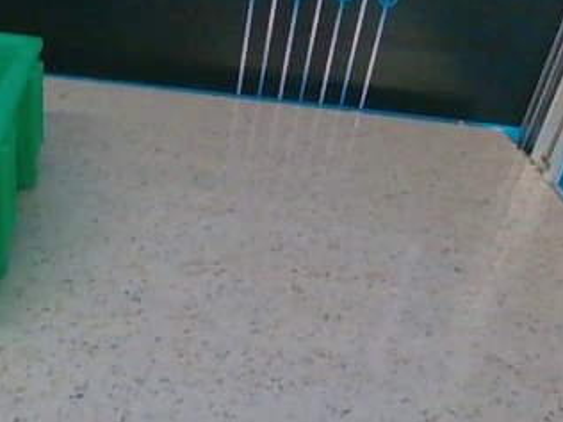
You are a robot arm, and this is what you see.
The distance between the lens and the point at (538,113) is 26 in.
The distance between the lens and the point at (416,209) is 18 in.
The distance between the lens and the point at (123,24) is 23 in.
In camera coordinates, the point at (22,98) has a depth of 14 in.
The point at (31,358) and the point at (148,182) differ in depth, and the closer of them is the point at (31,358).
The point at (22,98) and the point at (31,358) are 6 in apart.
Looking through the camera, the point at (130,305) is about 13 in away.
